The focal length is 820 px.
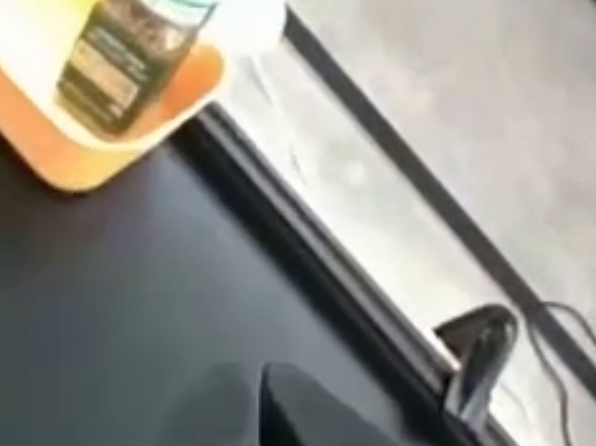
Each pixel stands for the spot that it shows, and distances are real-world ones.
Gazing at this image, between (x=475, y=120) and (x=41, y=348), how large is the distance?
1.766 m

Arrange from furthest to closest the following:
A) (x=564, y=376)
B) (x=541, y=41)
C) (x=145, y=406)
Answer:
(x=541, y=41), (x=564, y=376), (x=145, y=406)

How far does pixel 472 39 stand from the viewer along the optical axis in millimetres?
2155

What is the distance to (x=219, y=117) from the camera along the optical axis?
1.463ft

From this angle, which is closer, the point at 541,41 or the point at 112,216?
the point at 112,216

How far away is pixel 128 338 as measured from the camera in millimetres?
375

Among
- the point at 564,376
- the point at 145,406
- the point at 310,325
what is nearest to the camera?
the point at 145,406

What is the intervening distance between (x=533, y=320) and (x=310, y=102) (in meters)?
0.656

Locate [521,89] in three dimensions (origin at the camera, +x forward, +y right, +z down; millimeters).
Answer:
(2165, 546, -328)

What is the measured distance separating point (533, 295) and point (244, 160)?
1.504 metres

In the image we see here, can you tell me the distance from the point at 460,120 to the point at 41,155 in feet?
5.582

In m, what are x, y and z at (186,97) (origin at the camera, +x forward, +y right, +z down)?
(0.389, -0.053, -0.059)

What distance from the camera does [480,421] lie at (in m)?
0.429

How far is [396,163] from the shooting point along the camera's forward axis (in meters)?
1.804

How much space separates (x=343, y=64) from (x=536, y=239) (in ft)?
1.912

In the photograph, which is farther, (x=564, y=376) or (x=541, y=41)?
(x=541, y=41)

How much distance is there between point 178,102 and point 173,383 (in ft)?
0.432

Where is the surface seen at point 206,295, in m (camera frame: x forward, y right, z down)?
(0.408, -0.046, 0.036)

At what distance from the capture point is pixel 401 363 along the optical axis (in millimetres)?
441

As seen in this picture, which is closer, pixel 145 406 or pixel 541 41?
pixel 145 406

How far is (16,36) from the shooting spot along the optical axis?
40.8cm

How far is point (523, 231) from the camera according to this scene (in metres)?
1.920

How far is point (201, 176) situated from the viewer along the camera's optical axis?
43.9 centimetres
